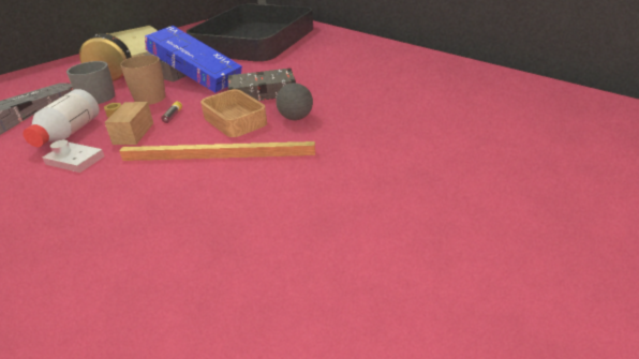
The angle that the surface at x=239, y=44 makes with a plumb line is 1°.
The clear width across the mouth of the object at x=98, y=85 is 5.9 cm.
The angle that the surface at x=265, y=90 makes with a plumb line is 1°.
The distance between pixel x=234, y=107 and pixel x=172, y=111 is 9.7 cm.
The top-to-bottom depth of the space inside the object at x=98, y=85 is 5.4 cm.
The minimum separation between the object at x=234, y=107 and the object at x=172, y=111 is 4.6 cm.
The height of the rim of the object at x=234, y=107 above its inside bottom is 2.4 cm.
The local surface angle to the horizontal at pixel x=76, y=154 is 1°.
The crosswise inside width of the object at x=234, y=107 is 5.9 cm.
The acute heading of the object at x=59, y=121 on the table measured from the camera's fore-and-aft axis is 16°.
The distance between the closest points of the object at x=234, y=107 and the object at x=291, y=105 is 1.7 cm.
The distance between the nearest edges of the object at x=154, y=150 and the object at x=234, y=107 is 4.6 cm.
